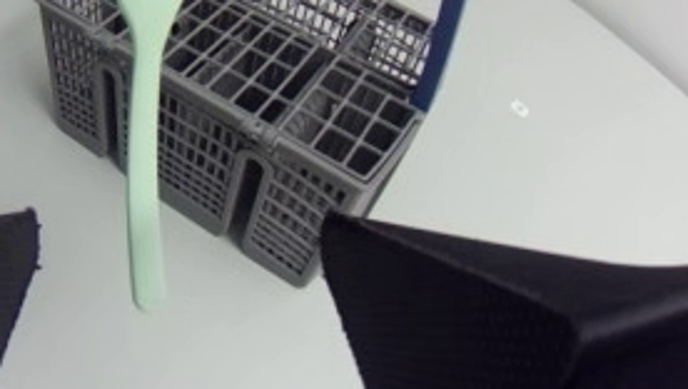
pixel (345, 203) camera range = 273 millimeters
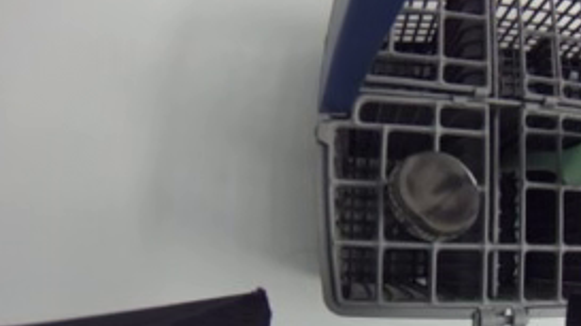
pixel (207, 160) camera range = 287 millimeters
